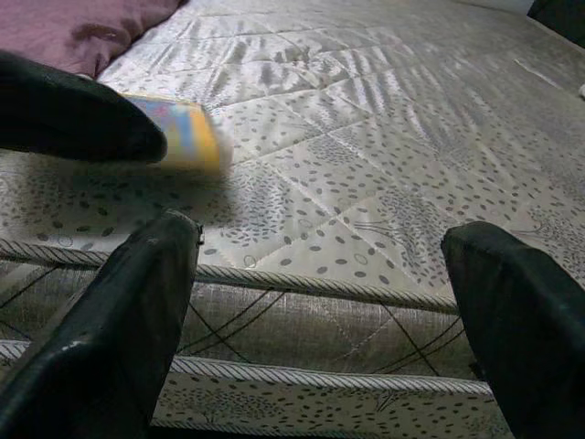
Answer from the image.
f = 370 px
In terms of depth, which comes first from the camera: the point at x=342, y=30 or the point at x=265, y=267?
A) the point at x=342, y=30 B) the point at x=265, y=267
B
What is the distance between the camera and the book at x=187, y=131?
A) 0.311m B) 0.183m
A
If you measured from the camera, would the point at x=385, y=332 or the point at x=507, y=143 be closer?
A) the point at x=385, y=332 B) the point at x=507, y=143
A
